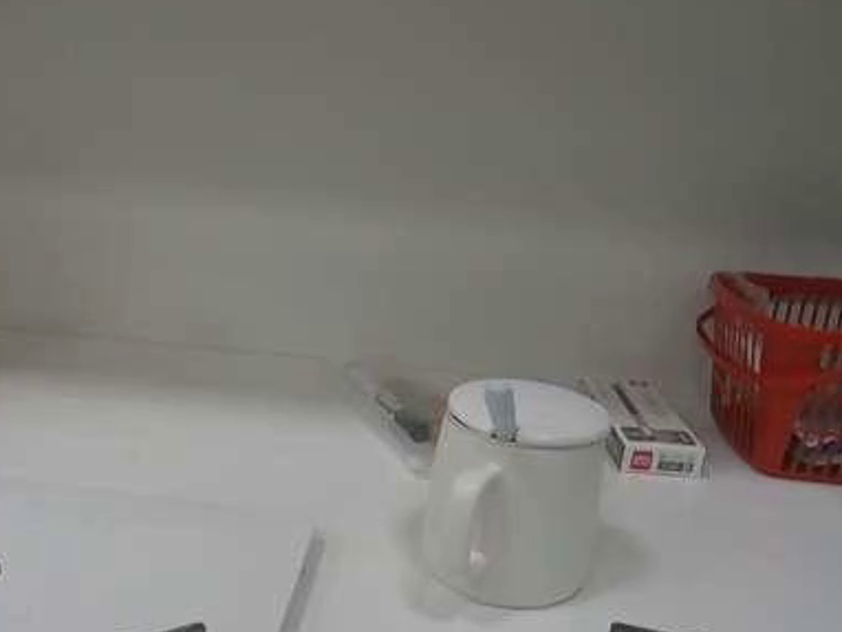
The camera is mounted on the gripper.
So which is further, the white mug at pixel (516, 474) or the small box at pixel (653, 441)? Between the white mug at pixel (516, 474) and the small box at pixel (653, 441), the object deeper in the scene is the small box.
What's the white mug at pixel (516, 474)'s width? The white mug at pixel (516, 474) is approximately 0.086 meters in width.
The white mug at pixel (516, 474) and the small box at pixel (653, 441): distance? The distance from the white mug at pixel (516, 474) to the small box at pixel (653, 441) is 0.233 meters.
